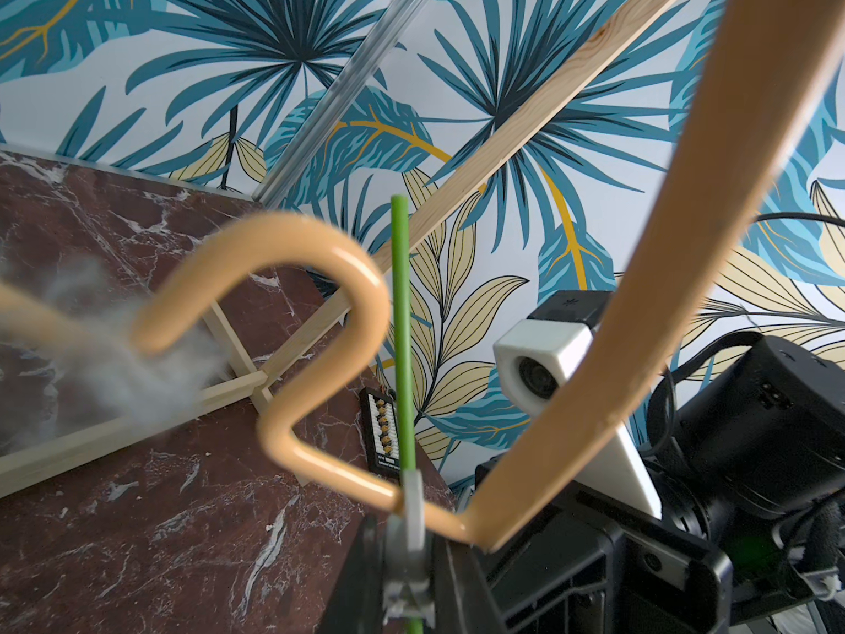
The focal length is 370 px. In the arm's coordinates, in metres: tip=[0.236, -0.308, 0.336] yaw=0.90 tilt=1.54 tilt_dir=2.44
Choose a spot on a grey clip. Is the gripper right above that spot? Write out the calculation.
Grey clip: at (406, 550)
Going straight down, the gripper lands at: (408, 527)
Gap right in the image: about -0.008 m
Gap up in the image: about -0.011 m
Image right, in the arm's axes = (cos(yaw), sin(yaw)) = (cos(0.90), sin(0.90)) = (0.622, 0.783)
Image up, in the arm's axes = (-sin(yaw), cos(yaw)) = (-0.783, 0.622)
Move = gap right * image right + gap up * image up = -0.008 * (0.622, 0.783) + (-0.011) * (-0.783, 0.622) = (0.004, -0.013) m
Target = tip + move = (0.236, -0.308) + (0.004, -0.013) = (0.240, -0.321) m
Distance to move = sqrt(0.004^2 + (-0.013)^2) = 0.014 m
Lined up (within 0.02 m)? 0.014 < 0.02, so yes
